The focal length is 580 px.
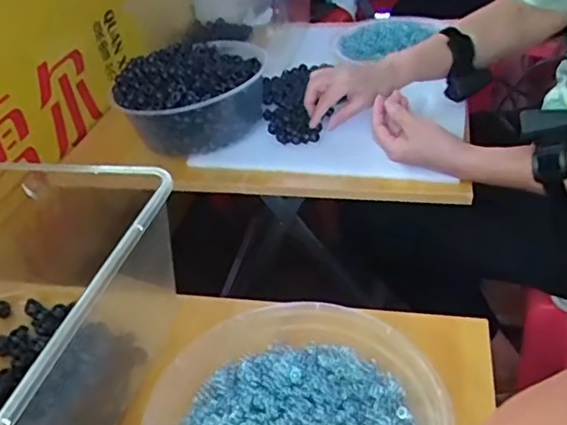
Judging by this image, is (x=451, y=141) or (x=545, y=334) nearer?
(x=451, y=141)

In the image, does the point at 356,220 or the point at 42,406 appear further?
the point at 356,220

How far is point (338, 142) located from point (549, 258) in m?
0.329

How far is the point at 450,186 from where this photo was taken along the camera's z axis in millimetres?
702

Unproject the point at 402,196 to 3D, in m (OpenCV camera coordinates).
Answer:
(0.150, -0.021, 0.726)

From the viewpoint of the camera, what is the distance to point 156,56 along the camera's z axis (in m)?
0.841

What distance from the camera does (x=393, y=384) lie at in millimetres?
432

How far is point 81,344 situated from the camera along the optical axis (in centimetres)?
48.7

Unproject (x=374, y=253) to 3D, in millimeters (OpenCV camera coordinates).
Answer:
(131, 59, 828)

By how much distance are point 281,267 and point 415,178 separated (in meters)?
0.431

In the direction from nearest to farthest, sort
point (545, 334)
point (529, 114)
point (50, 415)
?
point (50, 415)
point (529, 114)
point (545, 334)

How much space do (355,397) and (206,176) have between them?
471 millimetres

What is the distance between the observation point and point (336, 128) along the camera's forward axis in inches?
32.02

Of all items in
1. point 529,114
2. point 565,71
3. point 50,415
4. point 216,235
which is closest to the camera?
point 50,415

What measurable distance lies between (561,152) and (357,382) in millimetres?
354

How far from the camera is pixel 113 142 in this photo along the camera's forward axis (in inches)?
40.73

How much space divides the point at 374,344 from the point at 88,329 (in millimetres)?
252

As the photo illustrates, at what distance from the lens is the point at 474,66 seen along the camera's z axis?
838 mm

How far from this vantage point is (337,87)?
0.806 meters

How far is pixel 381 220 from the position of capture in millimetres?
761

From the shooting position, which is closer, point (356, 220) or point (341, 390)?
point (341, 390)

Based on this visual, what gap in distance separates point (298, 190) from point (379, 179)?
10.5cm

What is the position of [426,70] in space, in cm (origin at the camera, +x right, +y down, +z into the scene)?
(21.5, -21.5, 86.9)
